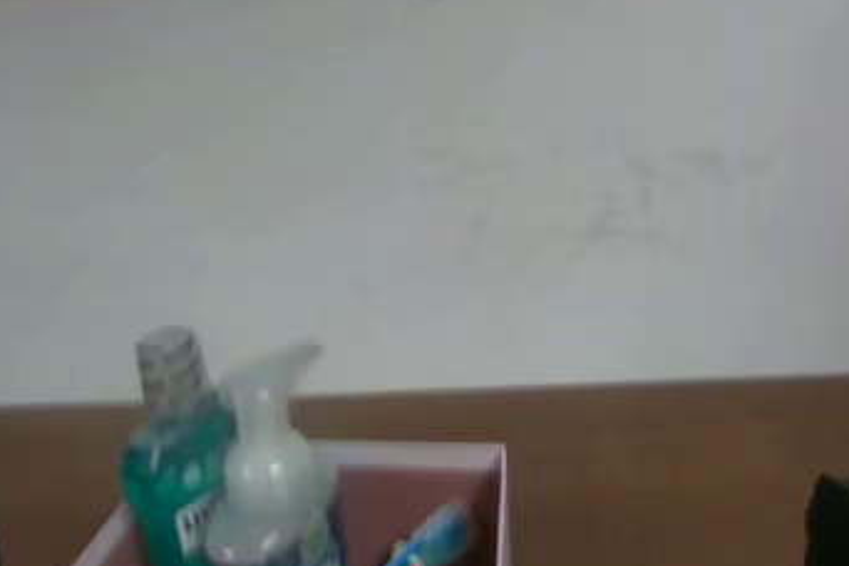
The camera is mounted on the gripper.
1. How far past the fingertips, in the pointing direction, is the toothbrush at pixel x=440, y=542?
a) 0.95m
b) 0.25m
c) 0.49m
b)
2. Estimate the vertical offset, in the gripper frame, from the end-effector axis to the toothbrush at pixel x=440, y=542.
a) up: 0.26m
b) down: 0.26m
b)
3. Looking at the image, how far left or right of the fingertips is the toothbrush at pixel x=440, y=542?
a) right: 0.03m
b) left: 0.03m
a)
